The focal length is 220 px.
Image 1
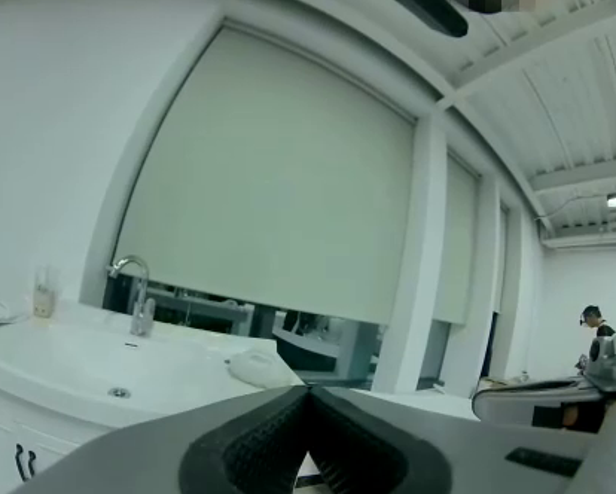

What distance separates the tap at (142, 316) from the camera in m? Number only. 0.58
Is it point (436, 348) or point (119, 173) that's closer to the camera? point (119, 173)
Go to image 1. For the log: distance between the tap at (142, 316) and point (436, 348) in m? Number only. 2.14
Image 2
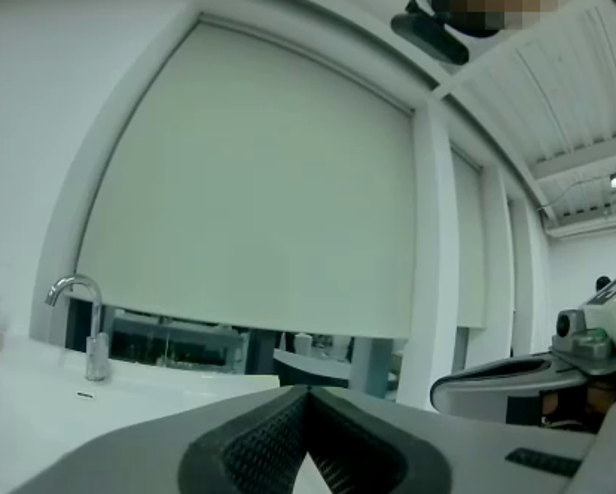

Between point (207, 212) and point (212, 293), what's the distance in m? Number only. 0.30
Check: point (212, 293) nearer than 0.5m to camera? no
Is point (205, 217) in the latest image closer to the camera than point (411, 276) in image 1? yes
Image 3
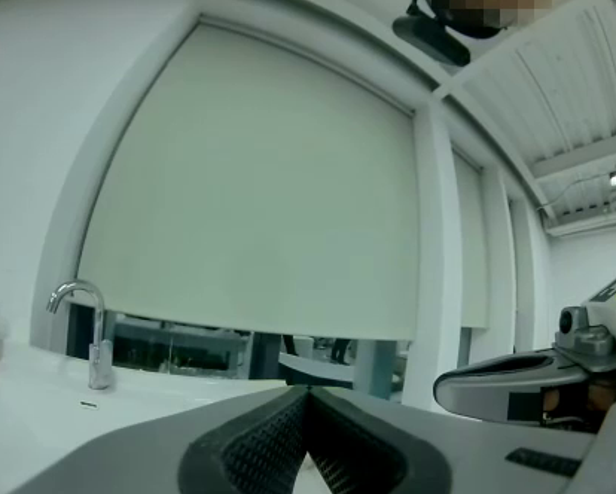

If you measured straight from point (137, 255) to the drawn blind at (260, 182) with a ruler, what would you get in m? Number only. 0.53
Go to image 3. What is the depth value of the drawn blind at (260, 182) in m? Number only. 0.89
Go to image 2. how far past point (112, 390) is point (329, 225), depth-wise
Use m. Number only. 0.63
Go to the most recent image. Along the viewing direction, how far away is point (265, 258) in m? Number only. 0.83
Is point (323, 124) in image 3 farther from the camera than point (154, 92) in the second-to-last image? yes
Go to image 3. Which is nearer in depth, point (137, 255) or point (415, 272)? point (137, 255)
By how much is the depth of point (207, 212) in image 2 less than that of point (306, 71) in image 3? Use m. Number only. 0.35
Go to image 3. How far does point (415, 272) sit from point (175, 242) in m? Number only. 1.14
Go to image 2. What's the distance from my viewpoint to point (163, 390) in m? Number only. 0.43
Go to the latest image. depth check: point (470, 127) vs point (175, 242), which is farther point (470, 127)
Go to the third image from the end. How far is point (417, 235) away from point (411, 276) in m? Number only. 0.26
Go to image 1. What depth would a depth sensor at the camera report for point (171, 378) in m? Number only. 0.43
